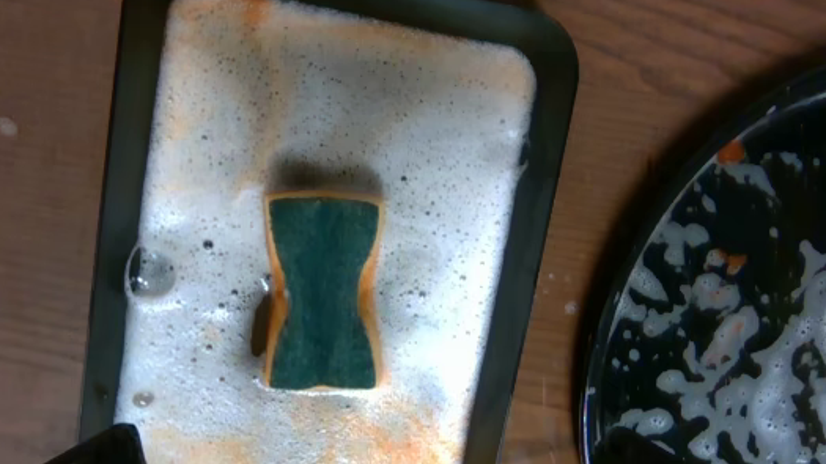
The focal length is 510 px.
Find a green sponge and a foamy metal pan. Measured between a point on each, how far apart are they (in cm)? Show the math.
Green sponge: pixel (323, 222), depth ≈ 22.3 cm
Foamy metal pan: pixel (389, 93), depth ≈ 24.2 cm
Gap across the image ≈ 7.0 cm
Depth gap = 24.2 - 22.3 = 1.9 cm
Total distance = √(gap across the image² + depth gap²) = √(7.0² + 1.9²) = 7.3 cm
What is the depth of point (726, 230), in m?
0.270
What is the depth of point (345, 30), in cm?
23.6
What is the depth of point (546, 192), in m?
0.256
